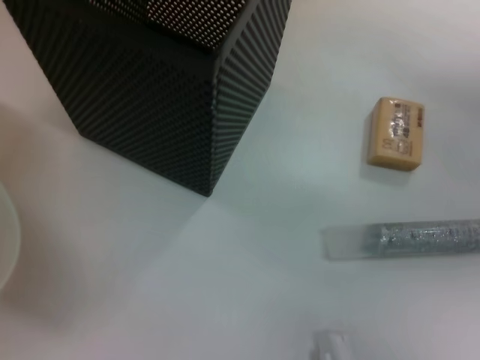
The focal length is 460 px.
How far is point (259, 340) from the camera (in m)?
0.195
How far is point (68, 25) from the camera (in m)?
0.135
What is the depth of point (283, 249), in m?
0.209
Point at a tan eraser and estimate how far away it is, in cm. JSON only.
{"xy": [397, 119], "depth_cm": 22.0}
